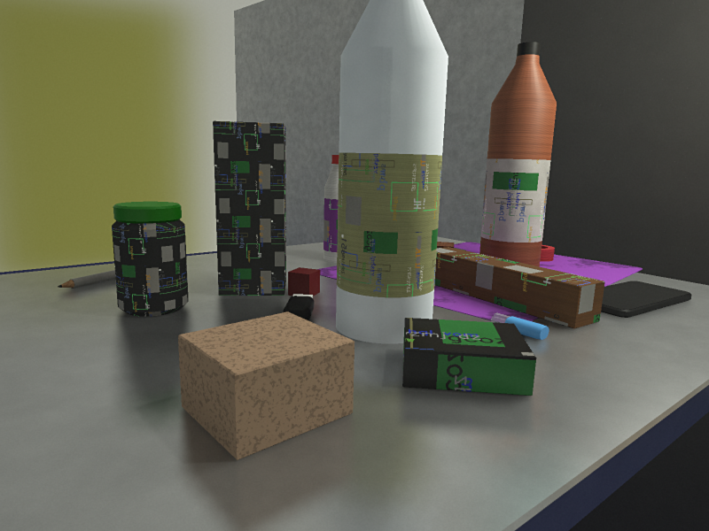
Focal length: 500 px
The depth of the surface at (515,151) is 0.679 metres.
Along the camera's viewing axis, the jar at (150,257) is 0.452 metres out.
Looking at the plug at (523,326) and the surface at (572,438), the camera sits closer to the surface at (572,438).
Between the box at (250,207) and the surface at (590,96), the greater distance from the camera belongs to the surface at (590,96).
The z-distance from the camera to the surface at (377,40) is 0.370 metres.
The camera is separated from the surface at (222,406) by 0.255 metres.
